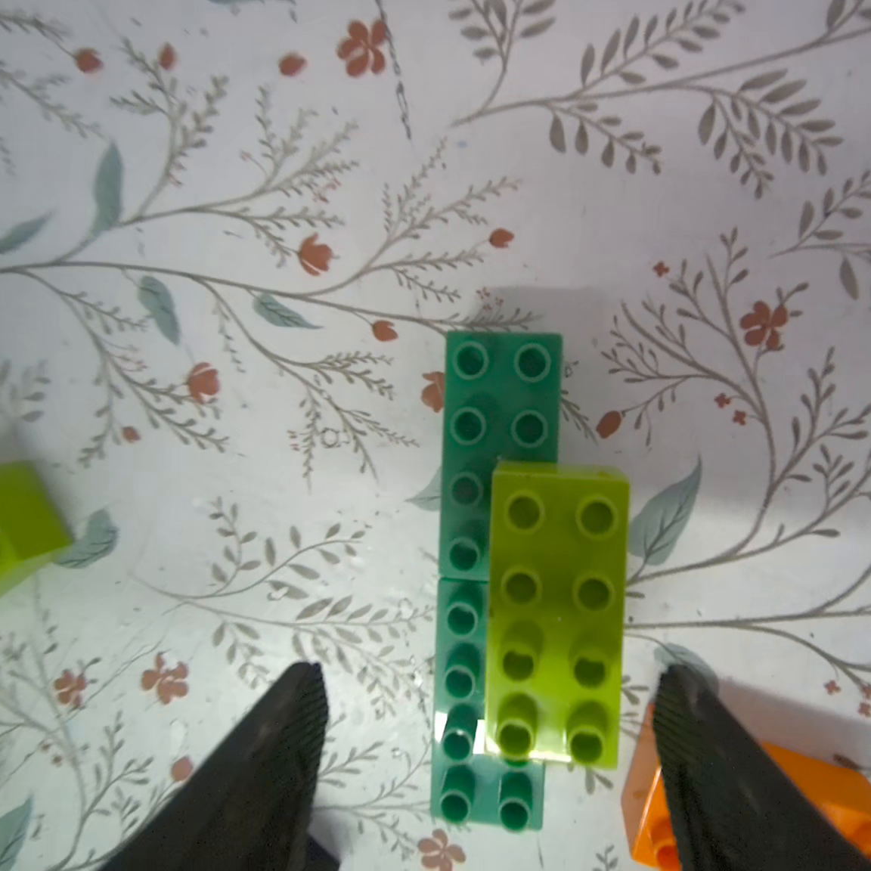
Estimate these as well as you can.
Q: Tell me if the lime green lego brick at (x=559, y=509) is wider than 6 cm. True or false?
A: false
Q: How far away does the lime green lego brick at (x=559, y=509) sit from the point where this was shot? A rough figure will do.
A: about 12 cm
